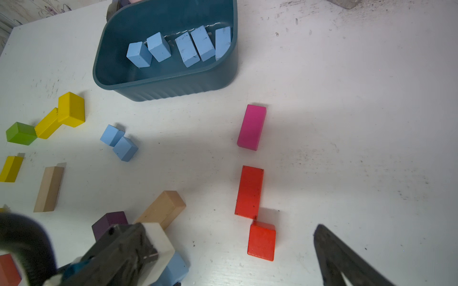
From the viewpoint of the camera, is the magenta block at (255, 113) to the right or left of the dark teal rounded plastic tub at (170, 17)? -> right
In the image, should the dark teal rounded plastic tub at (170, 17) move up or down to reach the magenta block at (255, 113)? -> down
Estimate the width of the magenta block at (255, 113): is it above 1.3 centimetres? Reply YES or NO. -> YES
Along the camera's axes, how far is it from the blue cube at (204, 45) to the dark teal rounded plastic tub at (170, 17) in each of left/right, up/down and forward/back? Answer in centimeters. Count right and up and forward as positive. -> -6.7, 5.9, 1.6
